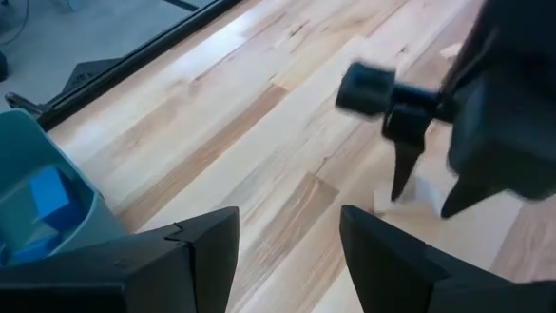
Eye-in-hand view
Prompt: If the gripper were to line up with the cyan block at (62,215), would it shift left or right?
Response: Left.

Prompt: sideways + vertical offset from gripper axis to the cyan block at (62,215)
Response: 21.0 centimeters left; 9.5 centimeters down.

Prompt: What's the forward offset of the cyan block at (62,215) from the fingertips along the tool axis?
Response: Roughly 17.5 centimeters.

